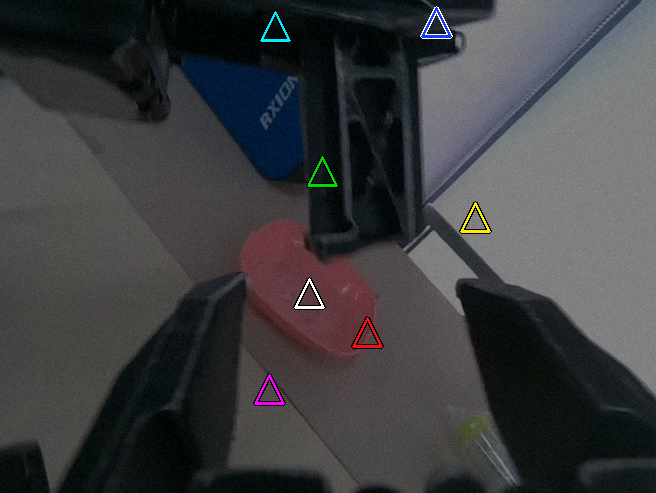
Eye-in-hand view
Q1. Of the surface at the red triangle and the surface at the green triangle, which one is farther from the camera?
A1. the surface at the red triangle

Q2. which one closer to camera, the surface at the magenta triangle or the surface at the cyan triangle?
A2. the surface at the cyan triangle

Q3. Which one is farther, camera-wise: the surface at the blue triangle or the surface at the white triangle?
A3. the surface at the white triangle

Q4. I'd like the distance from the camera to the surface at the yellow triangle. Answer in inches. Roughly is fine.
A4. about 34 inches

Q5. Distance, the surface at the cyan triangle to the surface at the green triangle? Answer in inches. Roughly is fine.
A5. about 1 inch

